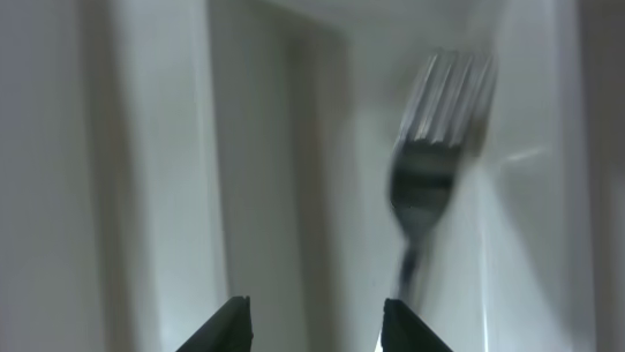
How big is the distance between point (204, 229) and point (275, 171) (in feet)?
0.141

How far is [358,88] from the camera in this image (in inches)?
5.96

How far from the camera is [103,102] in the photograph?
0.179m

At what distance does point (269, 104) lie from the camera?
0.156m

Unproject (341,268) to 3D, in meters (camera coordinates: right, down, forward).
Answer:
(0.012, 0.039, 0.157)

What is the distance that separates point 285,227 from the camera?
0.161m

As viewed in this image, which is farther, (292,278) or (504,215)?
(292,278)

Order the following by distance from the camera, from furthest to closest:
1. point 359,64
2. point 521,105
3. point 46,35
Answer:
point 46,35 → point 359,64 → point 521,105

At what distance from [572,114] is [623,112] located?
0.67 inches

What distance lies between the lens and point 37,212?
0.551 feet

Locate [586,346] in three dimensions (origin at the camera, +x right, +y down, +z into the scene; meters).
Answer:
(0.101, 0.063, 0.136)

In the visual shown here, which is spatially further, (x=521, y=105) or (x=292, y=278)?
(x=292, y=278)

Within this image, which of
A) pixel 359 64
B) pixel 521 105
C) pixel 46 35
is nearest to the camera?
pixel 521 105

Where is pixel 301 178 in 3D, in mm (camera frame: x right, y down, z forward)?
(-5, 1, 160)

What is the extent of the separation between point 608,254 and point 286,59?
143 millimetres

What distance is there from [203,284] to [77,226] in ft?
0.225

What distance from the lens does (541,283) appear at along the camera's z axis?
5.27 inches

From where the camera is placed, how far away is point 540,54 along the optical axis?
4.88 inches

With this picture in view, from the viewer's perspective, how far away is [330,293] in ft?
0.519

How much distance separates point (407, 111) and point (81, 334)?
18.3cm

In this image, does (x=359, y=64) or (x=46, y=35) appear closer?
(x=359, y=64)

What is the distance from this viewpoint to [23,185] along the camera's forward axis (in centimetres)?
16.4

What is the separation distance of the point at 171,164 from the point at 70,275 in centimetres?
7.3
